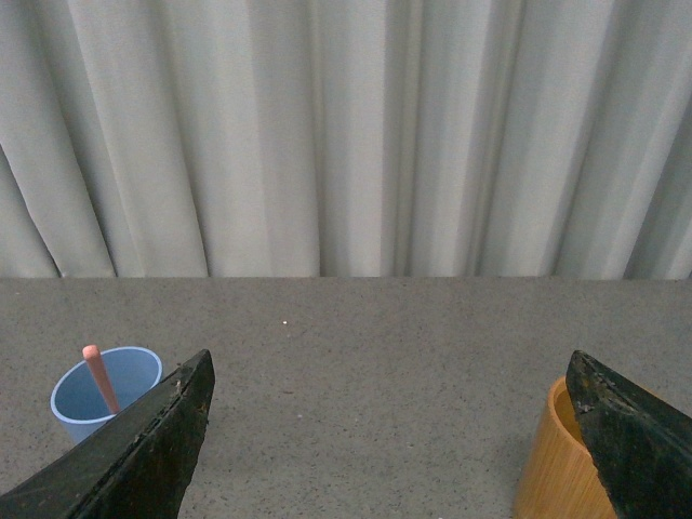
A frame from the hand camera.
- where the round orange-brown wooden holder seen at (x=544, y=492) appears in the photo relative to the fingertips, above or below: below
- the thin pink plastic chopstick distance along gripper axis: 9.2 cm
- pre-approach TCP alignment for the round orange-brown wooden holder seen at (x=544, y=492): right by 12.8 cm, down by 21.3 cm
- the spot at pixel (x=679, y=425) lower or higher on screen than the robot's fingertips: lower
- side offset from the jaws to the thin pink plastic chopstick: left by 14.0 cm
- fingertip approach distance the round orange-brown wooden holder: 10.0 cm
